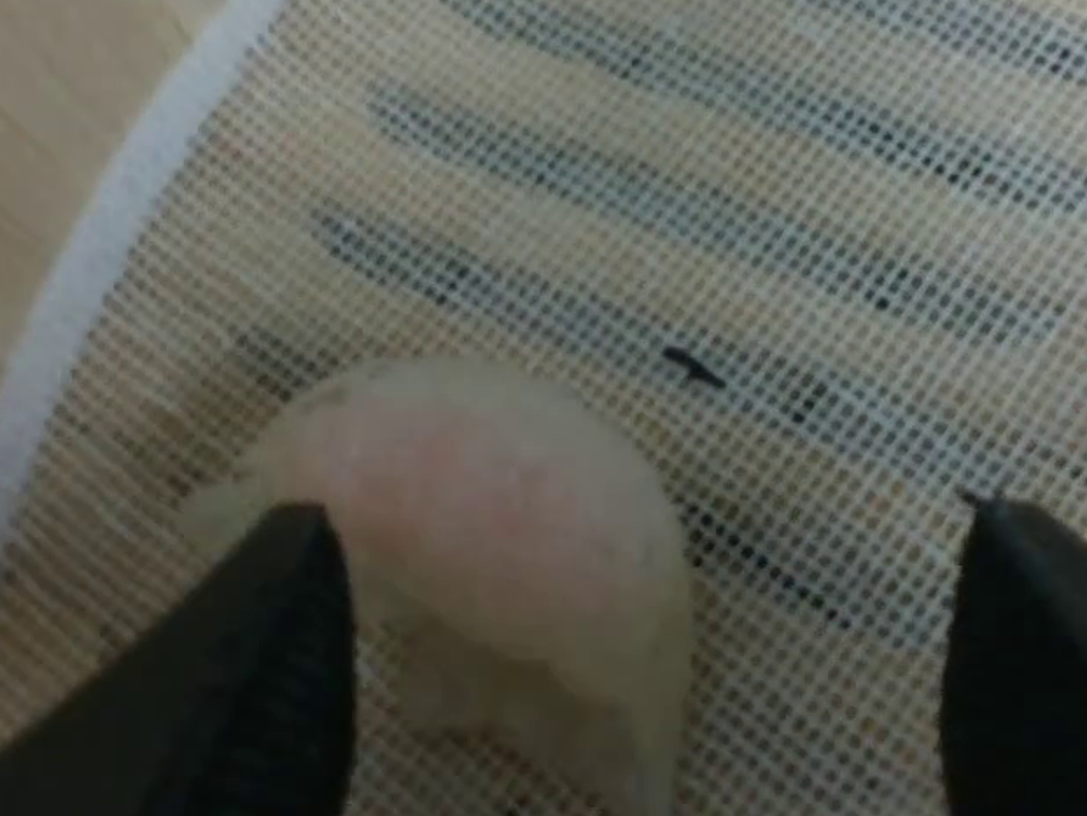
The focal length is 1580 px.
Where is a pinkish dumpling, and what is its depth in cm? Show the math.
Position in the image: (490, 496)
Edge pixels: (298, 397), (683, 715)
Size in the image = √((683 - 298)² + (715 - 397)²) = 499 px
Actual size ≈ 4.2 cm
Distance = focal length × actual size / size in the image = 1580 × 4.2 / 499 = 13.3 cm
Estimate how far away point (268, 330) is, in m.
0.14
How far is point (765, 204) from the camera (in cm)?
14.6
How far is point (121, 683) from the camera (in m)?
0.09
